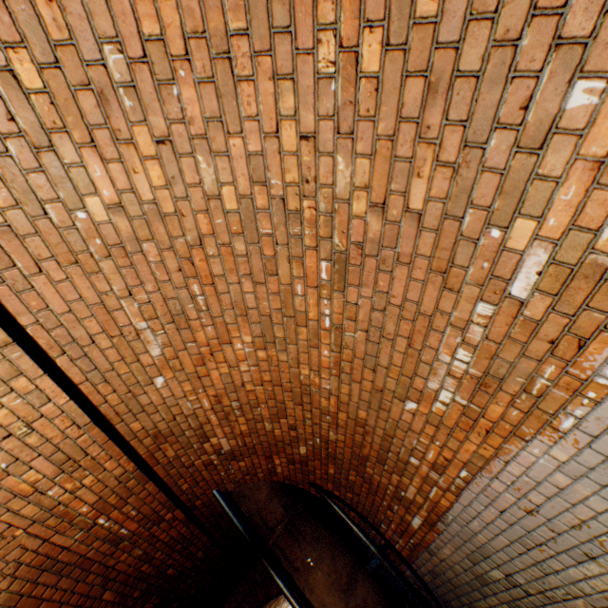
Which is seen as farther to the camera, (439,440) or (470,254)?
(439,440)

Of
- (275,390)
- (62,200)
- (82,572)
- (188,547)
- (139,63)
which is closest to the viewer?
(139,63)

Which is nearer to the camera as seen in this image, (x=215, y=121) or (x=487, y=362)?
(x=215, y=121)

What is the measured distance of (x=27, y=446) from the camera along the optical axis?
84.4 inches

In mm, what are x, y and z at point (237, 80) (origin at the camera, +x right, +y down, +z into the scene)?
(-304, -1017, 1382)

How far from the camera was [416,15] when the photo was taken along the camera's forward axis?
109cm

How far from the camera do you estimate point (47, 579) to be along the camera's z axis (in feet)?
9.41

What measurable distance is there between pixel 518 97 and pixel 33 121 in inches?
80.3

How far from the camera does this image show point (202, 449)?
359 cm

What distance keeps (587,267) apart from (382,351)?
1252mm

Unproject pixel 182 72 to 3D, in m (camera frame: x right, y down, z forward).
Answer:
(-0.55, -1.05, 1.38)

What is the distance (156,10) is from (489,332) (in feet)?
7.00

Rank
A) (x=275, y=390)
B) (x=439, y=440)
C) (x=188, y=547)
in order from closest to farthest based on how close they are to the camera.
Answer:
1. (x=439, y=440)
2. (x=275, y=390)
3. (x=188, y=547)

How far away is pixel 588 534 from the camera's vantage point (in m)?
1.89

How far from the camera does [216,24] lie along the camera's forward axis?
1.26 meters

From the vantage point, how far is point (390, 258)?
1733 millimetres

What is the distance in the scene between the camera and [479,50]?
3.49 feet

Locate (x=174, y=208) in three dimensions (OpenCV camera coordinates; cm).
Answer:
(-76, -56, 178)

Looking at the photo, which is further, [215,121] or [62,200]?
[62,200]

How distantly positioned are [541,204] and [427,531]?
3735mm

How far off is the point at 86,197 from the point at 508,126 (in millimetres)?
2016

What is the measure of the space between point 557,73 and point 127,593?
631 cm

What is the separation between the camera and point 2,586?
2.52 m
